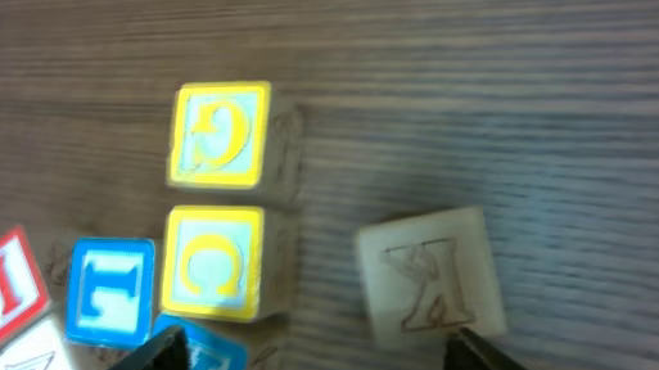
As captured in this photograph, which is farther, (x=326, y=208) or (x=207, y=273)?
(x=326, y=208)

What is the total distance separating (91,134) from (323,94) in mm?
98

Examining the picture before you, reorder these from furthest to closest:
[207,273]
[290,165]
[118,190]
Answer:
[118,190], [290,165], [207,273]

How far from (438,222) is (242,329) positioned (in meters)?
0.062

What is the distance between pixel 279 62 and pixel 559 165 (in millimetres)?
96

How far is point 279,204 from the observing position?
134mm

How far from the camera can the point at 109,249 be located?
119 millimetres

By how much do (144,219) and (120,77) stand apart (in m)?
0.060

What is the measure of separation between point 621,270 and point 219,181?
4.42 inches

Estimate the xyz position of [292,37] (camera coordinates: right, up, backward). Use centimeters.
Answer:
(-1.3, 5.3, -15.0)

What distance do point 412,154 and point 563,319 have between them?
2.47 inches

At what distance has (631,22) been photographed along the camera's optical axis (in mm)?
123

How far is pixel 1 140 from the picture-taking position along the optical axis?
17.9cm

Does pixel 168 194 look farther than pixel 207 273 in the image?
Yes

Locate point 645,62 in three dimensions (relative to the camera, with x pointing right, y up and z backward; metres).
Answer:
(0.089, 0.035, -0.121)

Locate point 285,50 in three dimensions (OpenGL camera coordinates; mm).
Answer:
(-16, 48, -150)

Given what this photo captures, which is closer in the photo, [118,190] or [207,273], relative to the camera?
[207,273]

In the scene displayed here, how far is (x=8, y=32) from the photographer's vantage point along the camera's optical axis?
188 mm

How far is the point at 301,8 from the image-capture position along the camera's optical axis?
0.151 meters

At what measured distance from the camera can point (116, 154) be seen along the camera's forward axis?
0.530 feet

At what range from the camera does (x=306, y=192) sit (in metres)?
0.140

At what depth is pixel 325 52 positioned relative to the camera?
0.478 ft

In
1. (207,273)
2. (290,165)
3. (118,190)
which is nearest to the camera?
(207,273)
